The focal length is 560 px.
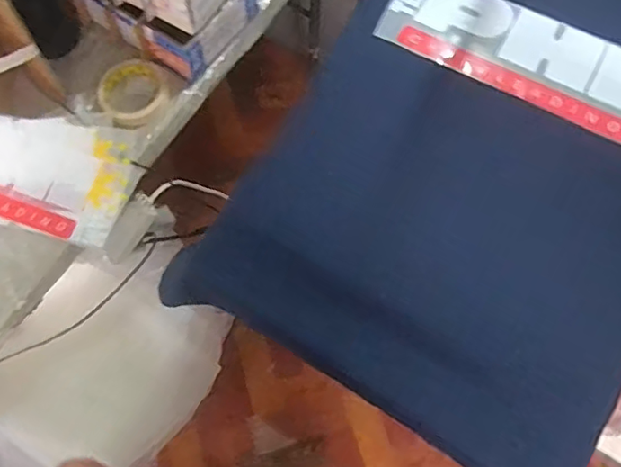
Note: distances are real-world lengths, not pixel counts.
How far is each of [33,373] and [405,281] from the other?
0.665 metres

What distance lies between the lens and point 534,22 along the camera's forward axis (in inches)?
27.11

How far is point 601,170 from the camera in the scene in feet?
2.058

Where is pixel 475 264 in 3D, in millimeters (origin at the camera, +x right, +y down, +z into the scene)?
(183, 34, 649)

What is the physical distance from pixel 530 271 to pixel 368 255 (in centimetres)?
17.3

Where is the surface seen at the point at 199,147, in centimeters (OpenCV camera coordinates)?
(-36.5, -28.1, 178.9)

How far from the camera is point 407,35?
67.2 centimetres

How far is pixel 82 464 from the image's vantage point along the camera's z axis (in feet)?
2.219

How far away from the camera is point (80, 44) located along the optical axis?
0.830 metres

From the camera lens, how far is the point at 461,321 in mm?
636

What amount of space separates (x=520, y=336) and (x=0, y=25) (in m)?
0.694

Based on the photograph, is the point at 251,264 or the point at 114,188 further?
the point at 114,188

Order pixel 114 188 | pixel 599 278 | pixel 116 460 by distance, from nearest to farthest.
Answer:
1. pixel 599 278
2. pixel 114 188
3. pixel 116 460

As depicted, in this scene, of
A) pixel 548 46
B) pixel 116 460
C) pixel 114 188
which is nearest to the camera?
pixel 548 46

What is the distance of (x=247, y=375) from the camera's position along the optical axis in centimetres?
144.8

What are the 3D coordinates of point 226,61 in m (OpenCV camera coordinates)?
(-0.128, -0.261, 0.833)

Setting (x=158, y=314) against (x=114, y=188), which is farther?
(x=158, y=314)

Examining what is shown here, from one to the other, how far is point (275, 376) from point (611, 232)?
1.004 m

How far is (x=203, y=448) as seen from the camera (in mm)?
1393

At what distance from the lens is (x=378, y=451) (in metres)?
1.388

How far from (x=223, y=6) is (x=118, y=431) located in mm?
686

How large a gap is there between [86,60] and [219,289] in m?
0.450

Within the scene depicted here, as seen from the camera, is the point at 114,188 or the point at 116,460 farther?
the point at 116,460
